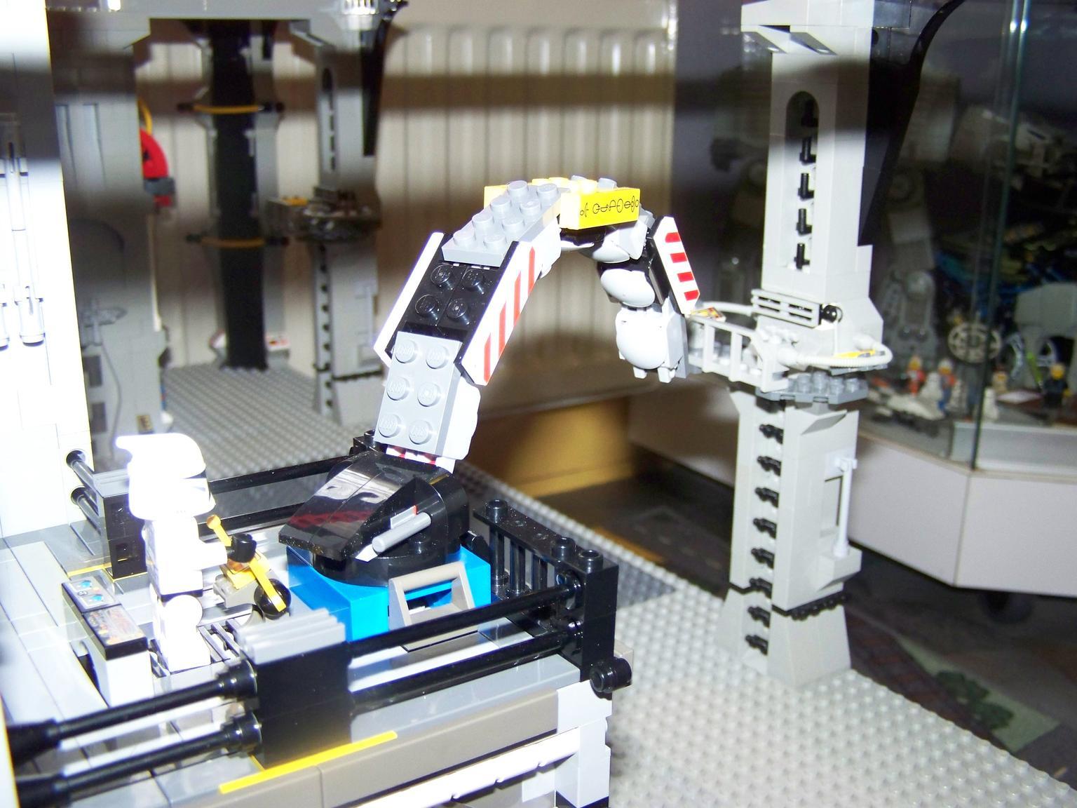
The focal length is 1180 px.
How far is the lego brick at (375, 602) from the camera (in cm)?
25.6
